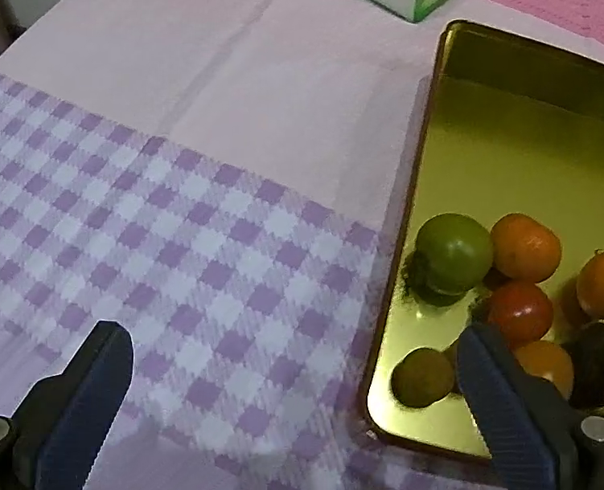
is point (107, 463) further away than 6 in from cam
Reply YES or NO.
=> YES
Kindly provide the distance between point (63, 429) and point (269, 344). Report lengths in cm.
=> It comes to 15.3 cm.
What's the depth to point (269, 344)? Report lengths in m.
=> 0.227 m or so.
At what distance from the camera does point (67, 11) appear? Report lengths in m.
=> Roughly 0.338 m.
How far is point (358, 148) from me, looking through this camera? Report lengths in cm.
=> Its depth is about 27.8 cm.
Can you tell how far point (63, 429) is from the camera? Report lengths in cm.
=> The camera is 7.7 cm from point (63, 429).
